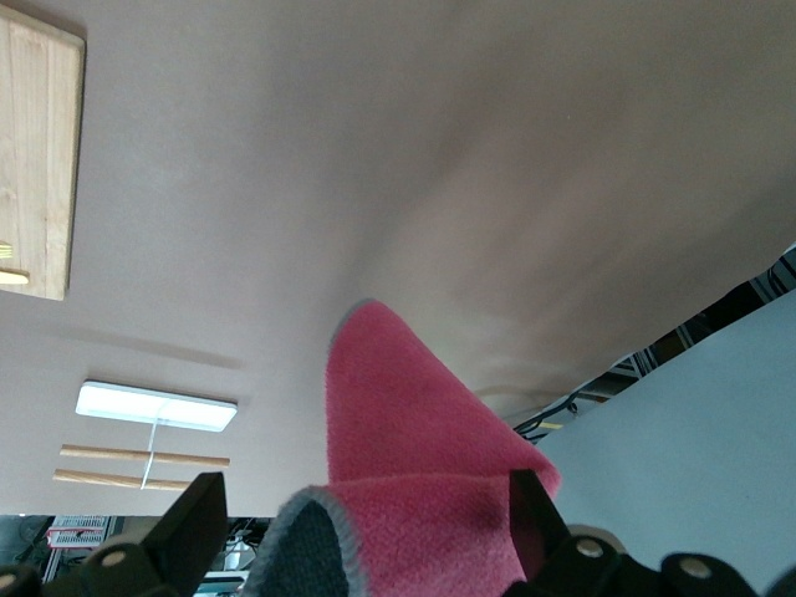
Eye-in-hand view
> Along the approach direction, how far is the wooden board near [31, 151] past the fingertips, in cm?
Around 27.0 cm to go.
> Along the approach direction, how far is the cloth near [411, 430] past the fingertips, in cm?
Around 3.5 cm to go.
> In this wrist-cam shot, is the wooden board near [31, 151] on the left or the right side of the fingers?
For the wooden board near [31, 151], it's left.
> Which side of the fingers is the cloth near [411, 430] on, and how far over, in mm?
15 mm right to line up with the cloth near [411, 430].
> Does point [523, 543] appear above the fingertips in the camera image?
No.
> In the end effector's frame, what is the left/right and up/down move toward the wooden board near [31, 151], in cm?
The alignment correction needed for the wooden board near [31, 151] in the gripper's own frame is 30.5 cm left and 15.9 cm up.
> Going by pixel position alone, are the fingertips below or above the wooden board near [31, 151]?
The fingertips appear below the wooden board near [31, 151] in the 2D image.
